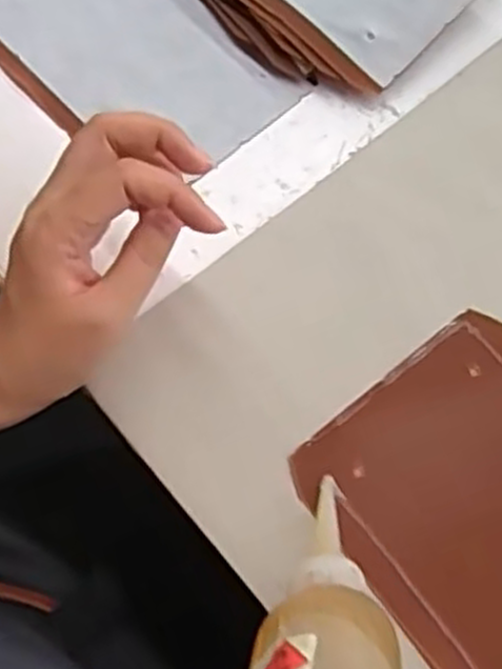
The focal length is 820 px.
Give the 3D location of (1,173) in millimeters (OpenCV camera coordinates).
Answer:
(-136, -90, 469)

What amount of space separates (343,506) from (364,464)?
0.021m

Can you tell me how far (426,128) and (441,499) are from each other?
19.8cm

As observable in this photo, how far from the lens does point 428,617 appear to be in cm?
36.1

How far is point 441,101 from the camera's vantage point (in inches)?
17.31

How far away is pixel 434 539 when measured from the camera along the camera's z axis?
1.219 ft

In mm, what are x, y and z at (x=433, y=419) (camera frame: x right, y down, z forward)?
(87, 40, 387)

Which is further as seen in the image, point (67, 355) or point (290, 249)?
point (290, 249)

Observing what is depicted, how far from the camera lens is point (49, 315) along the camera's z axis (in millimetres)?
353

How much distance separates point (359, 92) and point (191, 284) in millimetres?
144

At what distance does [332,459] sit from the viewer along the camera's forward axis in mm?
384

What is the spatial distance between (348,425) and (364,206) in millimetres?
117

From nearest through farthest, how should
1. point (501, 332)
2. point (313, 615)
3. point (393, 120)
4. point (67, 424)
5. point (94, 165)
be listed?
point (313, 615) → point (94, 165) → point (501, 332) → point (393, 120) → point (67, 424)

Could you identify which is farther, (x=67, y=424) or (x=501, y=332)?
(x=67, y=424)

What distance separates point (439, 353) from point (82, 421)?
29.4 cm

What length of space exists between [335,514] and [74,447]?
272mm

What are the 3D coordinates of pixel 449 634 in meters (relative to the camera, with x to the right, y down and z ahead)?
(0.087, 0.129, 0.359)

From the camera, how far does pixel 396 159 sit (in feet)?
1.416

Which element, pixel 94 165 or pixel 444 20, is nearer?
pixel 94 165

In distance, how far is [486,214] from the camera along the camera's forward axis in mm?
417

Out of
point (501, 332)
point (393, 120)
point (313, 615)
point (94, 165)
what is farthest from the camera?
point (393, 120)

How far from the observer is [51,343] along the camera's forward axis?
0.356 metres

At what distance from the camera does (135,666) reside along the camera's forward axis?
1.504ft
